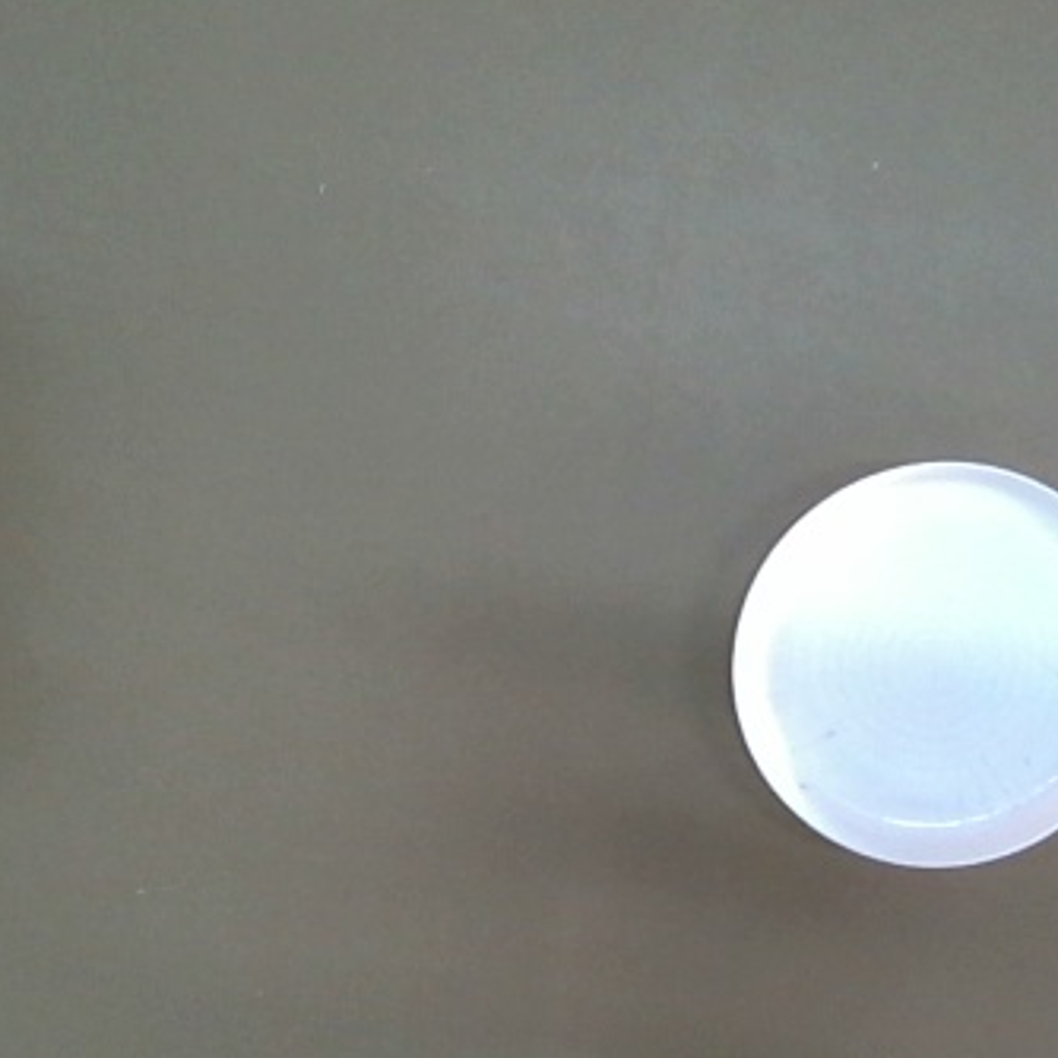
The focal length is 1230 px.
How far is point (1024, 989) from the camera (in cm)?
60.1
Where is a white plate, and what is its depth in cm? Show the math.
Pixel: (942, 641)
Edges: (940, 464), (940, 866)
Size in the image = 866 - 464 = 402 px
True size ≈ 18.5 cm
Distance from the camera = focal length × true size / size in the image = 1230 × 18.5 / 402 = 56.6 cm
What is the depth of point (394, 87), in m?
0.53
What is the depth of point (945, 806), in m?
0.58
